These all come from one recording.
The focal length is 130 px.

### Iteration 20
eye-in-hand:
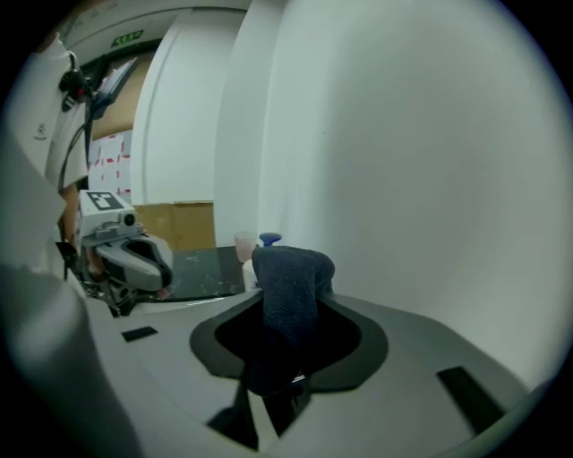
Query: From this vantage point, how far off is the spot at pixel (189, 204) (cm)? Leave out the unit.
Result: 73.3

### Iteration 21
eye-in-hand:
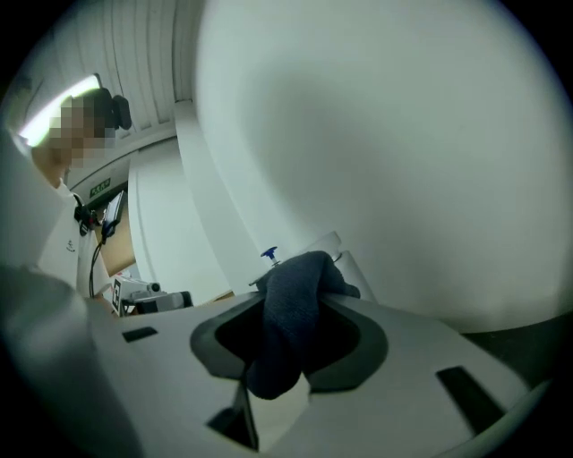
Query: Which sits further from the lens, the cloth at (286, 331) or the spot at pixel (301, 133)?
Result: spot at pixel (301, 133)
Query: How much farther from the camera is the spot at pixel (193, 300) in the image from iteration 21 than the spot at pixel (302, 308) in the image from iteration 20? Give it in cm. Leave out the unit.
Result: 66.0
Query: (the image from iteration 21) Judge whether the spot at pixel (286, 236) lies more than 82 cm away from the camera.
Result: nope
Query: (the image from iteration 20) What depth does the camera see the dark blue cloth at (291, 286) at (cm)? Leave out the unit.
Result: 8.7
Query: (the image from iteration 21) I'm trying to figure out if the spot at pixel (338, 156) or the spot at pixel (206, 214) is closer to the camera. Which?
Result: spot at pixel (338, 156)
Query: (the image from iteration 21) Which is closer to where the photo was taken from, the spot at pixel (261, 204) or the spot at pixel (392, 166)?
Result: spot at pixel (392, 166)
